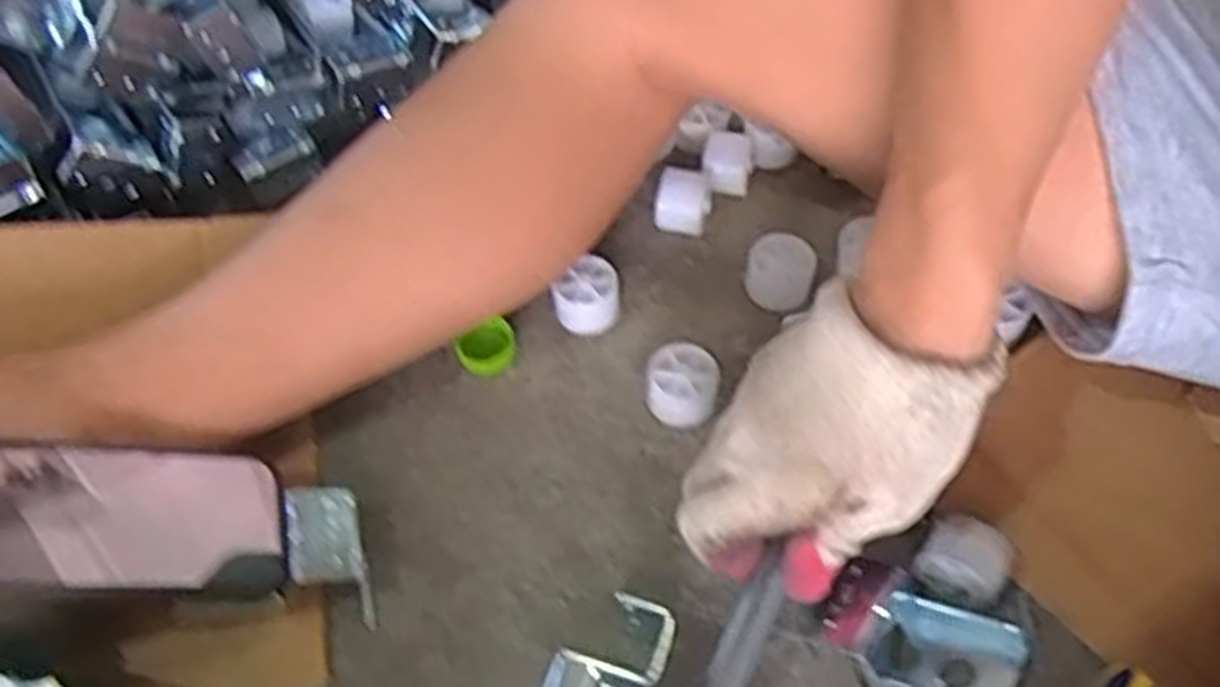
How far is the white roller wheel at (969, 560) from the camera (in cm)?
46.6
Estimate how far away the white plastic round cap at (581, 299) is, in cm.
56.3
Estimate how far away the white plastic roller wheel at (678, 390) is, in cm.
53.1
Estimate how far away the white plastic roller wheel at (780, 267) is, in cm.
56.6
